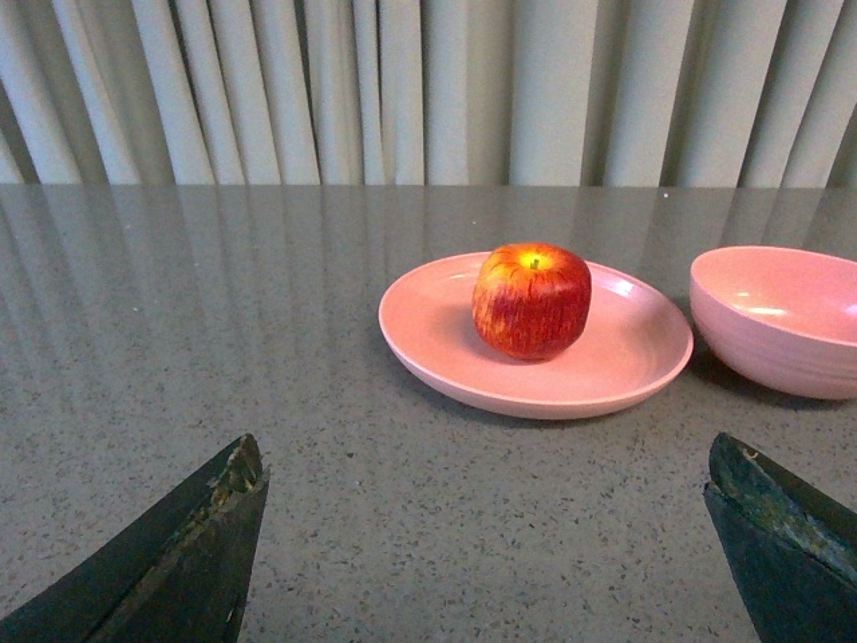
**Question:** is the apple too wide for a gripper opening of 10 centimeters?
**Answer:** Nope

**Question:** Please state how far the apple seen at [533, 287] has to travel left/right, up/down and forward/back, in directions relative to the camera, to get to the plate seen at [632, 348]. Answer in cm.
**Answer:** Right by 7.4 centimeters, down by 3.6 centimeters and forward by 4.9 centimeters

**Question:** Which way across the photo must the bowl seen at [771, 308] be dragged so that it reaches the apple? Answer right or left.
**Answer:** Left

